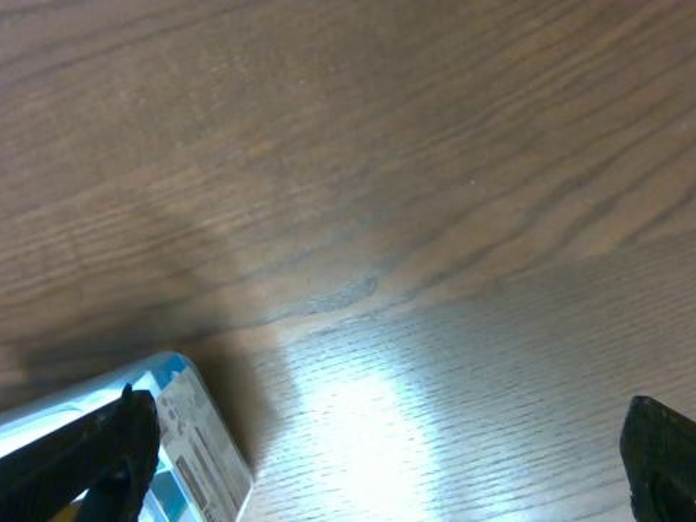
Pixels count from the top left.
Operator: Tell me the distance between the camera and pixel [284, 454]. Tell me briefly.
Robot: Estimated at 12.2 inches.
Operator: Tell me the distance between the camera and pixel [389, 92]. Tell me briefly.
Robot: Estimated at 10.0 inches.
Operator: Tell me the distance between the camera and pixel [239, 395]. Tell me briefly.
Robot: Estimated at 12.0 inches.
Operator: Tell me the distance between the camera and pixel [192, 409]. Tell me briefly.
Robot: Estimated at 10.6 inches.
Operator: Tell me the distance between the camera and pixel [596, 210]. Tell me briefly.
Robot: Estimated at 9.9 inches.
Operator: Tell me the distance between the camera and pixel [606, 290]. Tell me briefly.
Robot: Estimated at 10.2 inches.
Operator: Is distance camera to pixel [60, 266] smaller than 25 inches? Write 1 for yes and 0 for no.
Robot: 1
Operator: What's the length of the vector from pixel [596, 210] to pixel [192, 409]? Tell me briefly.
Robot: roughly 9.9 inches
